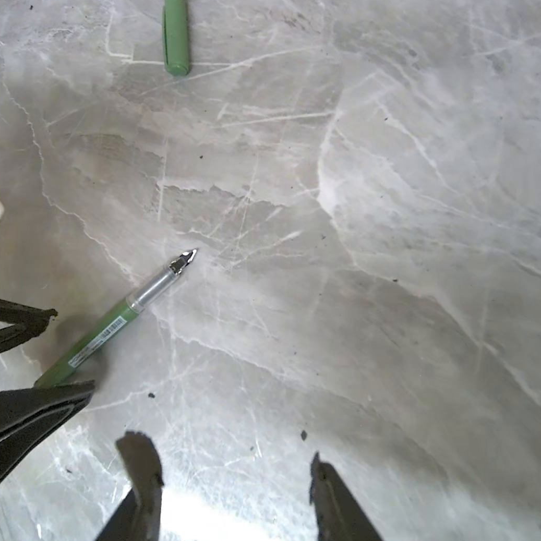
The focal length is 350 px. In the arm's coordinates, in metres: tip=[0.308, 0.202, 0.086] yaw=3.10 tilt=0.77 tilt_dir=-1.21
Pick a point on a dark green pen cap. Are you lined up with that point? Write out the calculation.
Dark green pen cap: at (173, 12)
Spot straight below the gripper: (288, 436)
Error right in the picture ≈ -0.059 m
Error up in the picture ≈ 0.234 m
Picture right, in the arm's axes = (cos(yaw), sin(yaw)) = (cos(3.10), sin(3.10)) = (-0.999, 0.042)
Picture up, in the arm's axes = (-sin(yaw), cos(yaw)) = (-0.042, -0.999)
Move = error right * picture right + error up * picture up = -0.059 * (-0.999, 0.042) + 0.234 * (-0.042, -0.999) = (0.049, -0.236) m
New position = tip + move = (0.308, 0.202) + (0.049, -0.236) = (0.357, -0.034) m
Distance to move = sqrt(0.049^2 + (-0.236)^2) = 0.241 m
Lined up (within 0.02 m)? 0.241 >= 0.02, so no
